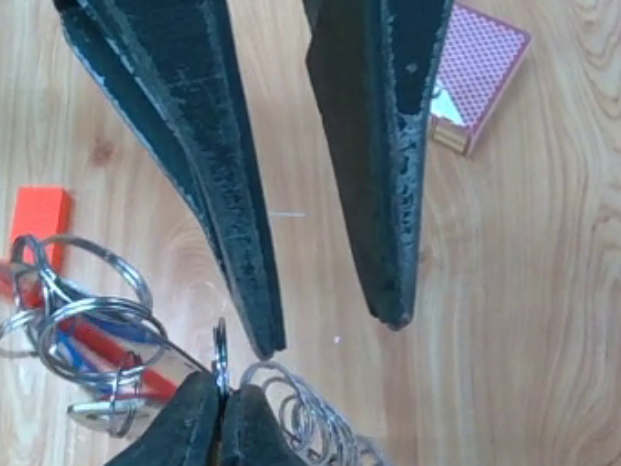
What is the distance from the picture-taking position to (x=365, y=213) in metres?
0.133

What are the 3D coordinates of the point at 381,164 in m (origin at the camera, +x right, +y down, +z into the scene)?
(0.011, -0.010, 0.123)

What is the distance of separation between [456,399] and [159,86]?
0.955ft

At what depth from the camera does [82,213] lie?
16.07 inches

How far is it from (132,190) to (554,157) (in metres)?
0.218

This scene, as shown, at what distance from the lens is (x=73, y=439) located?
36.6cm

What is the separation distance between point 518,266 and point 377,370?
0.086 meters

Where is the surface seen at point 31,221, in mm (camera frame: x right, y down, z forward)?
(-144, -6, 396)

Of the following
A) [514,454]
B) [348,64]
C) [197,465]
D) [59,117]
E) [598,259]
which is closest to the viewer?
[197,465]

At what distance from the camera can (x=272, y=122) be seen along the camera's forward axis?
16.65 inches

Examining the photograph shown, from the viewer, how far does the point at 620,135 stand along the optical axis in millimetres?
411

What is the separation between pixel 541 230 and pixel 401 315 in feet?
0.908

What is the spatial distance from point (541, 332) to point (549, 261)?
0.036 meters

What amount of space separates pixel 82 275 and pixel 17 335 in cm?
4.5

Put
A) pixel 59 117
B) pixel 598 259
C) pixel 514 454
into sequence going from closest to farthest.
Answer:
pixel 514 454
pixel 598 259
pixel 59 117

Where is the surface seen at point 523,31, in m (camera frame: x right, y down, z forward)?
(0.106, -0.100, 0.411)

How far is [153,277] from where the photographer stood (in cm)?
39.4

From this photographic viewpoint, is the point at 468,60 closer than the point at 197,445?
No

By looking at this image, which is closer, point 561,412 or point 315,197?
point 561,412

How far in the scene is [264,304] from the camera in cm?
12.7

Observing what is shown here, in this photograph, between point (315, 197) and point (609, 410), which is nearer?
point (609, 410)

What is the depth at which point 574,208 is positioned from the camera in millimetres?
398

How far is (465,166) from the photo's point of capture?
1.340ft
